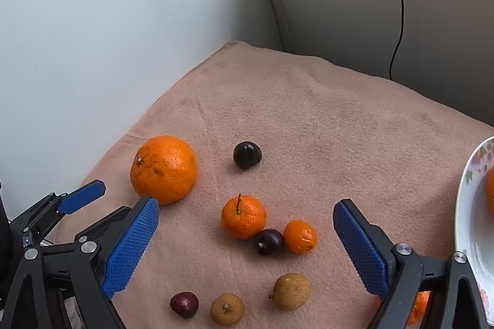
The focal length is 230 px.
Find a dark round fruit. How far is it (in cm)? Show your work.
Pixel: (247, 154)
Opposite edges: (234, 160), (259, 148)
Span in pixels = √((259 - 234)² + (160 - 148)²) = 28 px
Actual span ≈ 2.7 cm
Distance = focal length × actual span / span in pixels = 230 × 2.7 / 28 = 22.2 cm
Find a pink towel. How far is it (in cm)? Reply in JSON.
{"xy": [335, 134], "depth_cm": 22.0}
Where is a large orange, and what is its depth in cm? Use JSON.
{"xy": [164, 164], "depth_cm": 20.1}
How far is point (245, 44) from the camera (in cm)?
37.7
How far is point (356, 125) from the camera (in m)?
0.216
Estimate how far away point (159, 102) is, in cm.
33.4
